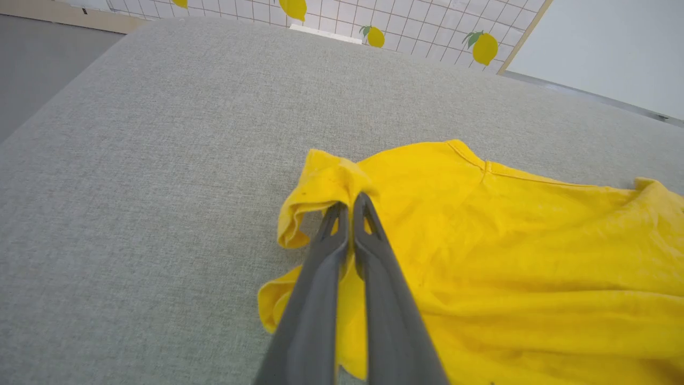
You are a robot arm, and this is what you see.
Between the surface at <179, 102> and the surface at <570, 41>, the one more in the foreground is the surface at <179, 102>.
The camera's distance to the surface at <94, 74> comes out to 22.5 centimeters.
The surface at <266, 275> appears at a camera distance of 14.7 centimeters.
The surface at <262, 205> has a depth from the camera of 17.0 centimeters.
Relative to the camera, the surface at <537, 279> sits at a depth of 16.6 centimeters.
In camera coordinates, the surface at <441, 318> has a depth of 15.0 centimeters.
